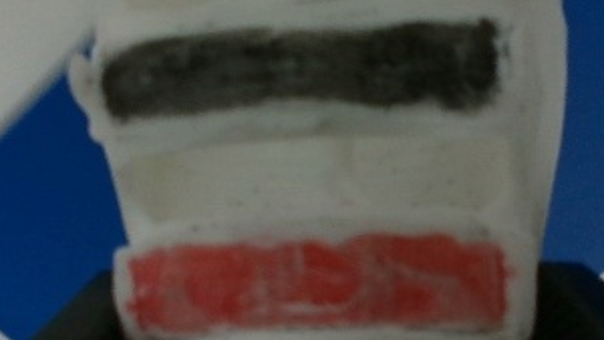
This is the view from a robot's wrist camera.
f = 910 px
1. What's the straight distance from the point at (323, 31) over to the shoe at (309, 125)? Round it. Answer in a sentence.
The distance from the point at (323, 31) to the shoe at (309, 125) is 1 centimetre.
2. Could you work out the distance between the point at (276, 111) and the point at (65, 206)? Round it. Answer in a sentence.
Between the point at (276, 111) and the point at (65, 206), the distance is 12 centimetres.
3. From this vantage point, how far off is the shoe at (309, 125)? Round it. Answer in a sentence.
The shoe at (309, 125) has a depth from the camera of 9 centimetres.
